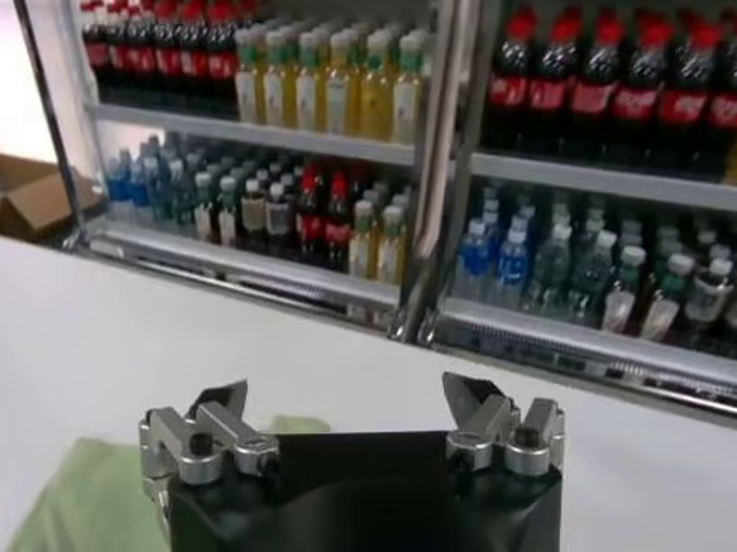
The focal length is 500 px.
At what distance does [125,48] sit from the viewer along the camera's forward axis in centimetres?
111.5

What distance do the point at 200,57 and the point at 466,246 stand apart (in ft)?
2.330

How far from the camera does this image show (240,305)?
0.400m

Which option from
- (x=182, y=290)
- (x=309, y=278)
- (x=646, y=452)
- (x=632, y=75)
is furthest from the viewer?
(x=309, y=278)

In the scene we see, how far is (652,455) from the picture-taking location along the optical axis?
0.984ft

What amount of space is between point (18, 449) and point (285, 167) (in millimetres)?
1085

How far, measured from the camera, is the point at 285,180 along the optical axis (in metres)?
1.201

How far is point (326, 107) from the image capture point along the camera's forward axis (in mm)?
1041

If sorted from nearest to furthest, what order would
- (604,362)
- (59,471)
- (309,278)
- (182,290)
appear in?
1. (59,471)
2. (182,290)
3. (604,362)
4. (309,278)

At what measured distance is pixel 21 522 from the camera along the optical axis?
0.237 m

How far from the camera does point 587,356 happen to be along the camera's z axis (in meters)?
1.034

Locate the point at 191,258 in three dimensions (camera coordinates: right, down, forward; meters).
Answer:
(-0.454, -0.044, 1.244)

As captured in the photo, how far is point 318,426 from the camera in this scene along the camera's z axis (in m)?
0.299

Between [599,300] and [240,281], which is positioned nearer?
[599,300]

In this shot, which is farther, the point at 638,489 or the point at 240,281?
the point at 240,281

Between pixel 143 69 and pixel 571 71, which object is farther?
pixel 143 69

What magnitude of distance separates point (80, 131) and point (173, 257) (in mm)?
1222

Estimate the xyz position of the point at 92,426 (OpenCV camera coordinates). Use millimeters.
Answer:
(-169, 92, 290)

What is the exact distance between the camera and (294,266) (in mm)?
1200

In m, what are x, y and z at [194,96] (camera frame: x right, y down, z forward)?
(-0.407, -0.417, 1.135)

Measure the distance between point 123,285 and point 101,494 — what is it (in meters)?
0.206

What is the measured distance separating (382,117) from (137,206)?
28.86 inches

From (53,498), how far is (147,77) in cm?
112.6
